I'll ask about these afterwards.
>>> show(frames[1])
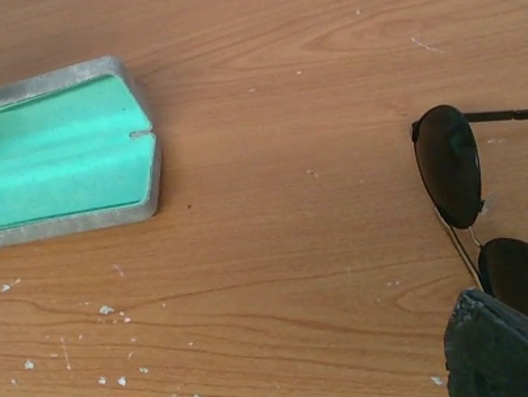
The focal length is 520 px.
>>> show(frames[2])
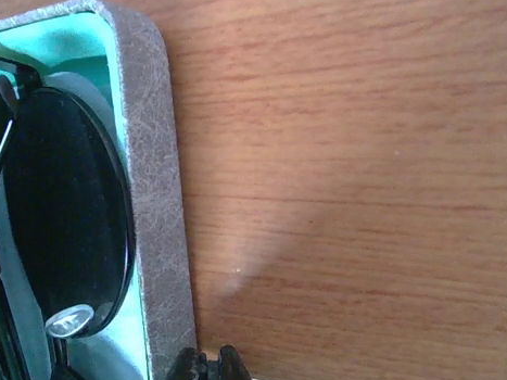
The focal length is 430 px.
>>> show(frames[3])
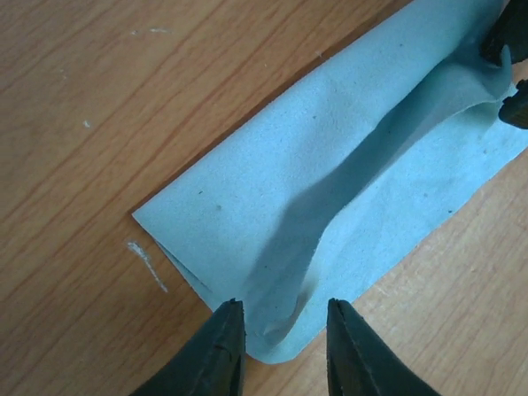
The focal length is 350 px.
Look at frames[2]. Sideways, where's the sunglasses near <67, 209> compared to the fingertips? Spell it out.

Left by three centimetres

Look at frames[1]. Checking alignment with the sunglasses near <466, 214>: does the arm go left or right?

Right

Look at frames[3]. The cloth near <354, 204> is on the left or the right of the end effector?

Right

